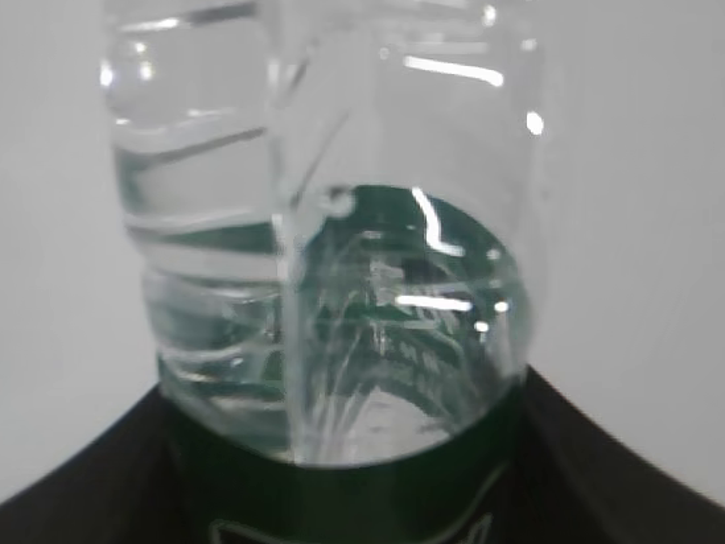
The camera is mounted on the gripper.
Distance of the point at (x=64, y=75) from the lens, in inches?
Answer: 14.0 in.
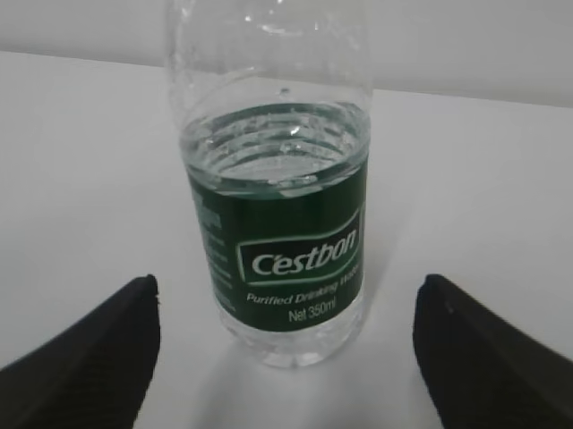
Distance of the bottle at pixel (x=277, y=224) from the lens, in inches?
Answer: 4.8 in.
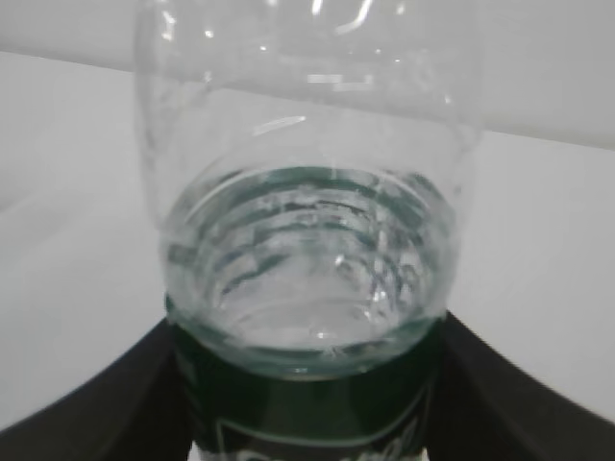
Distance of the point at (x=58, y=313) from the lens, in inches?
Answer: 11.5 in.
